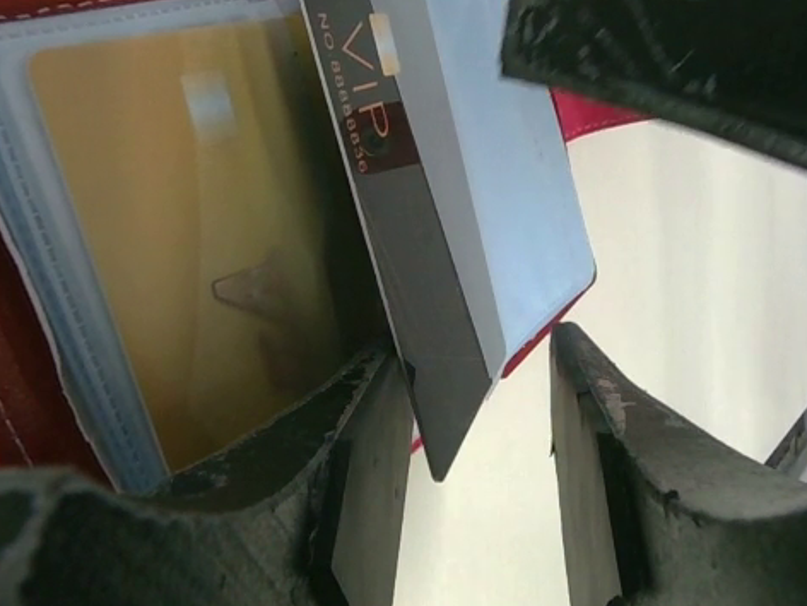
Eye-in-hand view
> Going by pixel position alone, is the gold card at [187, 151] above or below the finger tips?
above
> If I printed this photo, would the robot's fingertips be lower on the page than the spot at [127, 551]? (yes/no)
no
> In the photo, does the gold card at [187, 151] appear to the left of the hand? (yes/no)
yes
